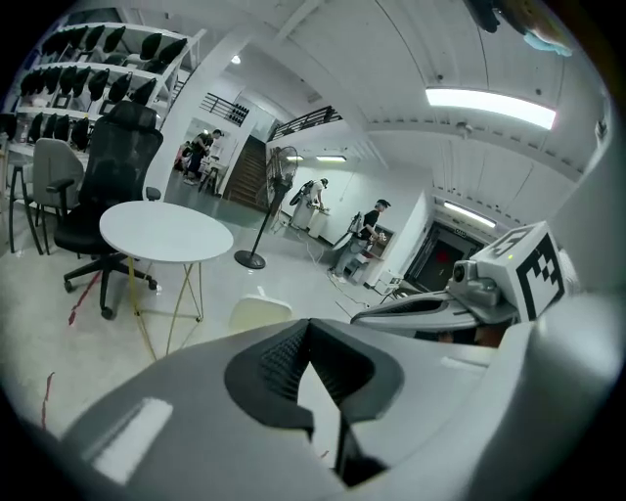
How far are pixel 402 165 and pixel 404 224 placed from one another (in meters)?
1.443

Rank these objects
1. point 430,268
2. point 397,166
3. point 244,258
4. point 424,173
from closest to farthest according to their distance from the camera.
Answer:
1. point 244,258
2. point 424,173
3. point 397,166
4. point 430,268

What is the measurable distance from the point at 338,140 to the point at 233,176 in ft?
9.042

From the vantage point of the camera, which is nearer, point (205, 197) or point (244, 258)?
point (244, 258)

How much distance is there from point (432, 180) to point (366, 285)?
287.8 centimetres

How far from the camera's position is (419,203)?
259.7 cm

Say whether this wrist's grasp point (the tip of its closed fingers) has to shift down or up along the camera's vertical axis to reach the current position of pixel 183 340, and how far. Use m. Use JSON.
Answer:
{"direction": "down", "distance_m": 0.458}

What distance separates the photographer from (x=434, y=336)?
7.9 cm

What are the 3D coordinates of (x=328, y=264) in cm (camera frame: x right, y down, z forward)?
(42.6, 35.7, 329.1)

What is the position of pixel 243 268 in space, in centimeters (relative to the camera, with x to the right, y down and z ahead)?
(-74.5, 22.2, 157.2)

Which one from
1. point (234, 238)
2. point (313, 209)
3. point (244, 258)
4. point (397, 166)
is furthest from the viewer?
point (313, 209)

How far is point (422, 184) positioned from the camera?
97.57 inches

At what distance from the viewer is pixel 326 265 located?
3.144 meters

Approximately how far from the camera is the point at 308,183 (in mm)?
3573

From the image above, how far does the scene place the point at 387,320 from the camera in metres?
0.106

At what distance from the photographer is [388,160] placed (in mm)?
2896

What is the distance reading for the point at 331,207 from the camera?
4142 millimetres

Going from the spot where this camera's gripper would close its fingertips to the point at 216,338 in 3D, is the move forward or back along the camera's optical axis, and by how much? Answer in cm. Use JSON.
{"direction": "forward", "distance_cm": 62.3}

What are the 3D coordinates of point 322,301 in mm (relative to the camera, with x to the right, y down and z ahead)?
(159, 649, 1739)

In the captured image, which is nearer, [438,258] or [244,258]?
[244,258]

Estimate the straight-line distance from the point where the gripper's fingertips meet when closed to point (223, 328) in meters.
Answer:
1.025

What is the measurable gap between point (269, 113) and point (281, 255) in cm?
787.7

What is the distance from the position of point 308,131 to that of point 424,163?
3.166m

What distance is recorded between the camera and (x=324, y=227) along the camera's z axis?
4171 mm

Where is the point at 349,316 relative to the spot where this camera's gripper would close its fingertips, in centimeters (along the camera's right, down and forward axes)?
(48.7, 77.6, 156.8)

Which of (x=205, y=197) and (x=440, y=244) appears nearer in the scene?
(x=205, y=197)

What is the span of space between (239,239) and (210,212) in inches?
21.86
